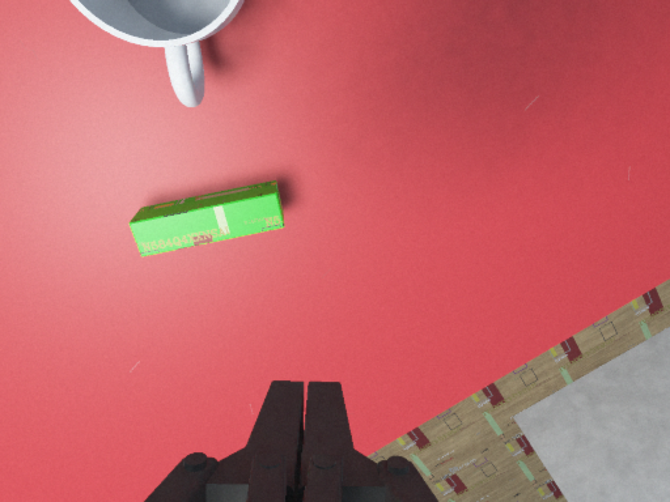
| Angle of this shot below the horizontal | 66 deg |
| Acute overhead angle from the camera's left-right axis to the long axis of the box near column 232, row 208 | 10 deg |
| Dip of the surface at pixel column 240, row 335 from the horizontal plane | 0 deg |
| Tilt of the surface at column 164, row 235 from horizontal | 0 deg |
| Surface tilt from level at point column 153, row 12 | 1 deg |
